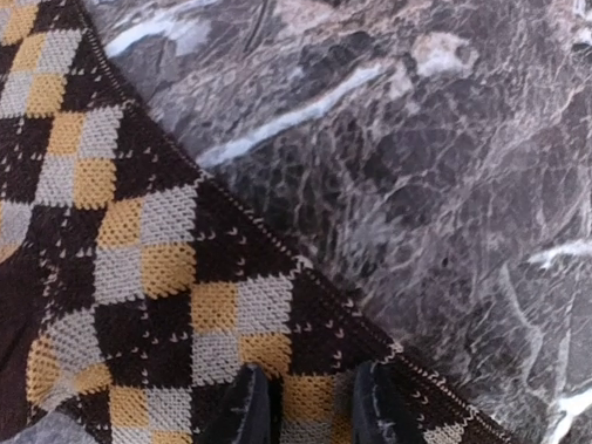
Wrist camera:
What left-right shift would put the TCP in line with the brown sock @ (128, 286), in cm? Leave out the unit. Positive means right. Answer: -4.2
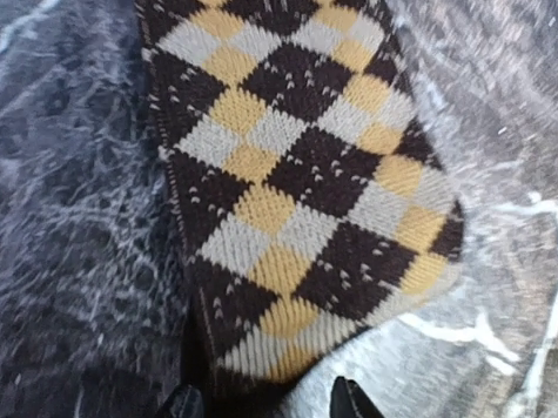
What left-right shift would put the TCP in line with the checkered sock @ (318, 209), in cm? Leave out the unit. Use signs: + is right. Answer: 1.4
